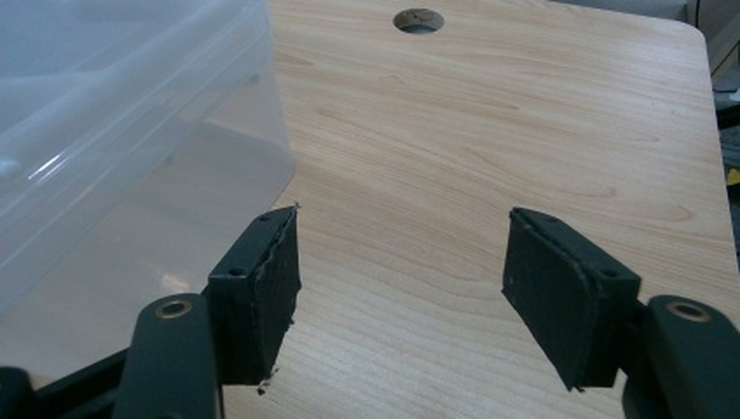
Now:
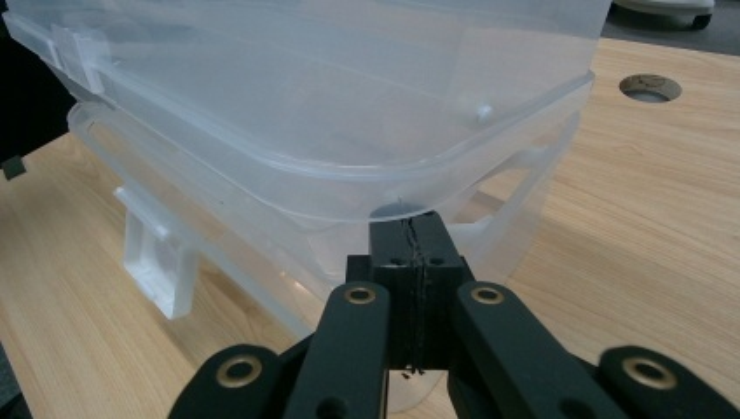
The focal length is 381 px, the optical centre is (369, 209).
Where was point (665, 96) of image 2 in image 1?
[433, 29]
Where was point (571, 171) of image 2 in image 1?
[338, 104]
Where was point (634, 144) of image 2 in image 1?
[398, 73]
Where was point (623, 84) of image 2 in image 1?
[400, 19]
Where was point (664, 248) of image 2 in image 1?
[409, 167]
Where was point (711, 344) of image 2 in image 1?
[434, 246]
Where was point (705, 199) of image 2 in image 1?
[449, 118]
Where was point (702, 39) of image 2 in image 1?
out of view
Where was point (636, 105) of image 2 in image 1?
[405, 37]
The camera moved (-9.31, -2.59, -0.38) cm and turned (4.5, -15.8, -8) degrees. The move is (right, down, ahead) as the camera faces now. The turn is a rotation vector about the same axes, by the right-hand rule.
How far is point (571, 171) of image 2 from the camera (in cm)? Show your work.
In image 1: (338, 104)
Lens distortion: small
Corrected for the turn = (338, 104) rotated by (-4.5, 15.8, 8) degrees = (456, 138)
Parallax in x = 456 - 571 = -115 px
Pixels from centre = 456 - 369 = 87 px
Depth = (focal length * move right - pixels from centre * move ahead) / parallax = (381 * (-9.31) - 87 * (-0.38)) / (-115) = (-3547.11 - (-33.06)) / (-115) = -3514.05 / (-115) = 30.6 cm
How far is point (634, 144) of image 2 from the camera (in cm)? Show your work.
In image 1: (398, 73)
Lens distortion: small
Corrected for the turn = (398, 73) rotated by (-4.5, 15.8, 8) degrees = (524, 111)
Parallax in x = 524 - 634 = -110 px
Pixels from centre = 524 - 369 = 155 px
Depth = (focal length * move right - pixels from centre * move ahead) / parallax = (381 * (-9.31) - 155 * (-0.38)) / (-110) = (-3547.11 - (-58.9)) / (-110) = -3488.21 / (-110) = 31.7 cm
